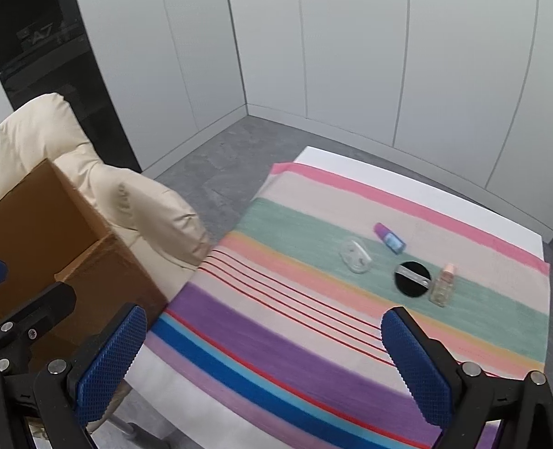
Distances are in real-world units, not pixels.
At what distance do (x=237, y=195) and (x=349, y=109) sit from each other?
647 mm

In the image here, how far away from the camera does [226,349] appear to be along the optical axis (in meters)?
0.322

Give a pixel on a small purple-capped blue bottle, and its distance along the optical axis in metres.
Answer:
(389, 238), 0.394 metres

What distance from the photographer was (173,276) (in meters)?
0.453

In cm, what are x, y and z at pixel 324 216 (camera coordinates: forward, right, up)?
(45.2, 7.8, 1.3)

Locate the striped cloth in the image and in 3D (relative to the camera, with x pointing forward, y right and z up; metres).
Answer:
(307,340), at (0.323, 0.039, -0.142)

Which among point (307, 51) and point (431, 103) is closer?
point (431, 103)

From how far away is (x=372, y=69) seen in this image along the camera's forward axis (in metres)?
0.982

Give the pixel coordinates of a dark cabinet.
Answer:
[45, 42]

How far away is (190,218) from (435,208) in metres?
0.415

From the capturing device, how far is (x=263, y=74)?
1350 mm

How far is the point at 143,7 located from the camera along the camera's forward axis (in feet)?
2.631

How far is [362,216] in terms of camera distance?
0.446 metres

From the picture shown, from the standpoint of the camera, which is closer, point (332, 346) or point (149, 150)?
point (332, 346)

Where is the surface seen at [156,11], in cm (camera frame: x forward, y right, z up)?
(86.0, -49.1, 90.8)

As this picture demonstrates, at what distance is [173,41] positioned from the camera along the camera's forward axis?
3.321ft

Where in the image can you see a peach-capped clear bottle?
[443,288]

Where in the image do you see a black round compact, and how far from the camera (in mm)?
(412, 279), 347 mm

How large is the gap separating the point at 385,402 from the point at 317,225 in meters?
0.278

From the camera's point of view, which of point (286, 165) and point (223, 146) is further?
point (223, 146)

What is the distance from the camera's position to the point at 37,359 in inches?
7.40

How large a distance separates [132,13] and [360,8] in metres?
0.898
